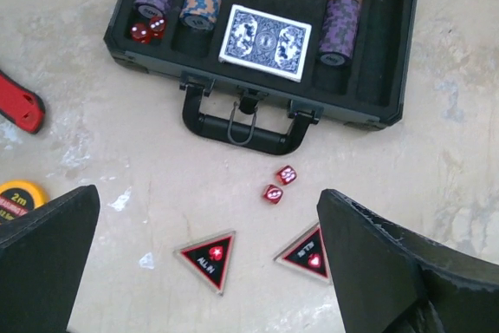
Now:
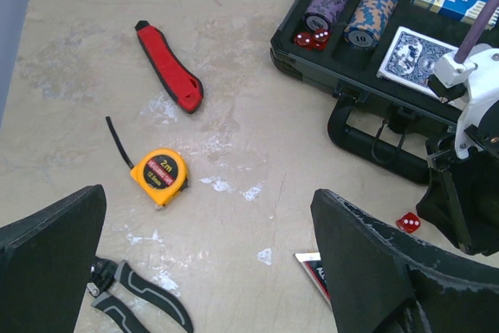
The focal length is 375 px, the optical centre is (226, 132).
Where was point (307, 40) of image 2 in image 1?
[143, 32]
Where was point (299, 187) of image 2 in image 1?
[167, 184]
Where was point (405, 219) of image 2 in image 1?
[269, 193]
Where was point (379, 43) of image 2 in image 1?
[216, 26]
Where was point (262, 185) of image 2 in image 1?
[130, 191]
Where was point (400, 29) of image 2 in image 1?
[234, 7]
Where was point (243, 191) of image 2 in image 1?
[112, 202]
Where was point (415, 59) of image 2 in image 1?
[252, 38]
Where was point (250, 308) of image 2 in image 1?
[143, 314]
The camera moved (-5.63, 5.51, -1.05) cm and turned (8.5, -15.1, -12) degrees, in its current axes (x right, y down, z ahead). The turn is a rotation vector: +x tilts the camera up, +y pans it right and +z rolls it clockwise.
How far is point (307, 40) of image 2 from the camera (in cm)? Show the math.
Match in image 1: (143, 32)
Lens distortion: small
With the camera's turn undone = (143, 32) rotated by (-8.5, 15.1, 12) degrees = (259, 87)
Parallax in x = 259 - 307 = -48 px
Pixels from centre = 259 - 226 = 33 px
Depth = (focal length × move right - pixels from centre × move ahead) / parallax = (375 × (-5.63) - 33 × (-1.05)) / (-48) = (-2111.25 - (-34.65)) / (-48) = -2076.6 / (-48) = 43.3 cm
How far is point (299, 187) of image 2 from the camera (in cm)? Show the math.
Match in image 1: (167, 184)
Lens distortion: small
With the camera's turn undone = (167, 184) rotated by (-8.5, 15.1, 12) degrees = (250, 238)
Parallax in y = 238 - 187 = 51 px
Pixels from centre = 238 - 132 = 106 px
Depth = (focal length × move down - pixels from centre × move ahead) / parallax = (375 × 5.51 - 106 × (-1.05)) / 51 = (2066.25 - (-111.3)) / 51 = 2177.55 / 51 = 42.7 cm
